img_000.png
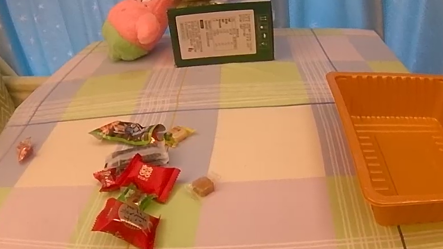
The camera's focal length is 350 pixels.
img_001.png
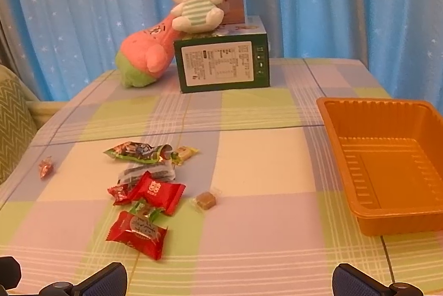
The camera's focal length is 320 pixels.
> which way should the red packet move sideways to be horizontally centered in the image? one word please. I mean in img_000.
right
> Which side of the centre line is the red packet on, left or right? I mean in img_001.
left
